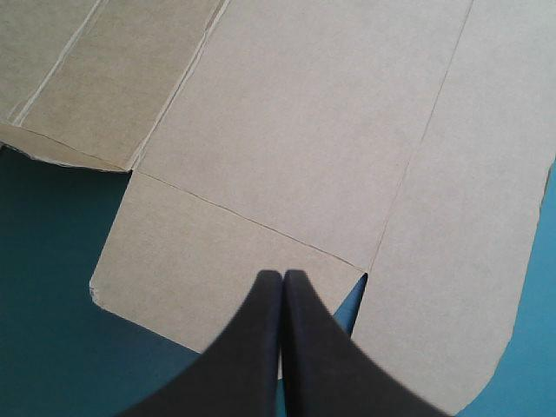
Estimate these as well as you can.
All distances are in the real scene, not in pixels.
The point at [340, 81] lies at a distance from the point at [526, 387] of about 23.1 cm.
The depth of the point at [526, 387] is 26.4 cm.
Straight-line distance, the point at [314, 380] to the point at [453, 373]: 23.5 cm.
Out of the point at [250, 327] and the point at [178, 136], closest to the camera is the point at [250, 327].
The camera sees the point at [453, 373] at a depth of 26.4 cm.
Comparing the point at [340, 81] with the point at [314, 380], the object at greater depth is the point at [340, 81].
The point at [475, 49] is at a depth of 34.2 cm.
The direct distance between the point at [475, 49] and the point at [250, 327] works out to 33.2 cm.
